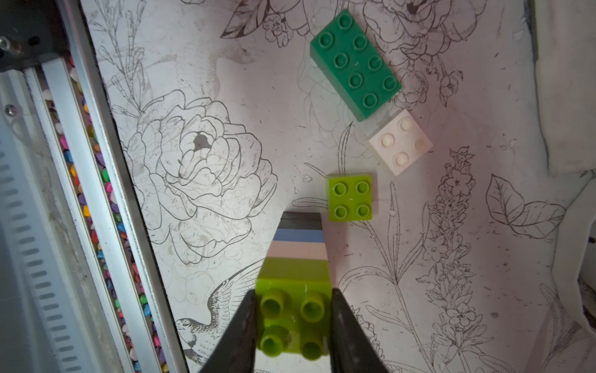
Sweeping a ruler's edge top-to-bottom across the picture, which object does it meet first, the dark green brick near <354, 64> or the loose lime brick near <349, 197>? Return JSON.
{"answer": "the dark green brick"}
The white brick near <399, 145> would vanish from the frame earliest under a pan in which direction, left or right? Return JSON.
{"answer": "left"}
